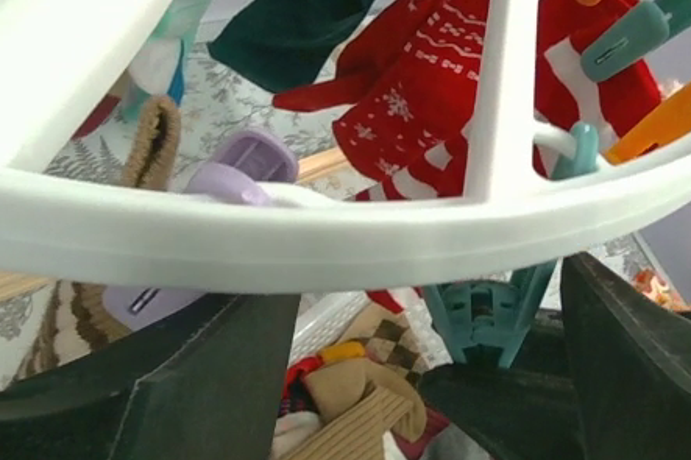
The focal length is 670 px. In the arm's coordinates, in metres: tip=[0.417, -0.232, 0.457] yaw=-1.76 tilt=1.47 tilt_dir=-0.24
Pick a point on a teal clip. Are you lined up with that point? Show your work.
Teal clip: pixel (484, 309)
Going straight down, the gripper lands at: (430, 259)
Offset right in the picture ≈ 0.016 m
Offset up in the picture ≈ -0.008 m
Picture right, in the arm's axes = (cos(yaw), sin(yaw)) = (cos(-1.76), sin(-1.76)) = (-0.188, -0.982)
Picture up, in the arm's axes = (-sin(yaw), cos(yaw)) = (0.982, -0.188)
Move = offset right × picture right + offset up × picture up = 0.016 × (-0.188, -0.982) + (-0.008) × (0.982, -0.188) = (-0.011, -0.014) m
Target = tip + move = (0.417, -0.232) + (-0.011, -0.014) = (0.406, -0.246) m
Distance to move = √((-0.011)² + (-0.014)²) = 0.018 m
Lined up (within 0.02 m)? 0.018 < 0.02, so yes
